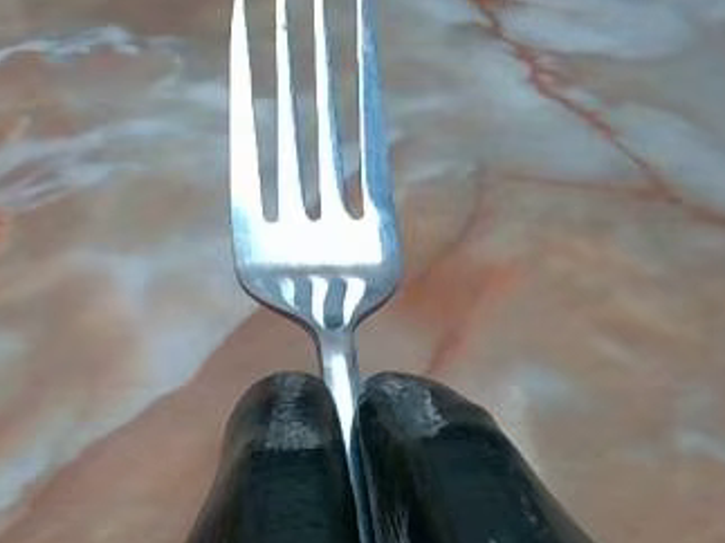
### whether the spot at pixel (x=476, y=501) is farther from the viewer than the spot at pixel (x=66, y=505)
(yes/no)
no

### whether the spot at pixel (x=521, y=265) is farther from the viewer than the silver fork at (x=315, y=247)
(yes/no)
yes

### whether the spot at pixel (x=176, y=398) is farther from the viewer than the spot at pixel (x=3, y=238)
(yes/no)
no

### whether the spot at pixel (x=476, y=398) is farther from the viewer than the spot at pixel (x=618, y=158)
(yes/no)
no

